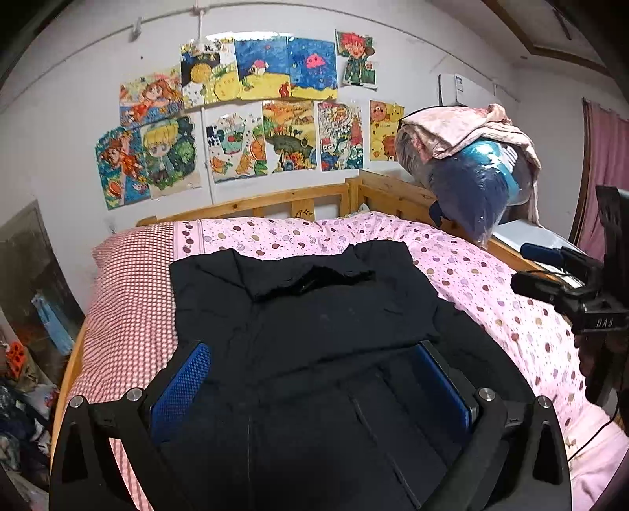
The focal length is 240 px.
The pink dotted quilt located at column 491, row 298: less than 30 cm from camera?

No.

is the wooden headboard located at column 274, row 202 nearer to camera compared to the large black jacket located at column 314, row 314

No.

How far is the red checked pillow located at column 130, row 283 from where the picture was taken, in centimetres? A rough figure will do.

The red checked pillow located at column 130, row 283 sits about 37 cm away.

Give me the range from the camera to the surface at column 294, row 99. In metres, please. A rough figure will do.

0.89 m or so.

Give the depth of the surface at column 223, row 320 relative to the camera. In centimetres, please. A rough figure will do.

33 cm, roughly.

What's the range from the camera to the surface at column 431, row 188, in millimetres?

It's 675 mm away.

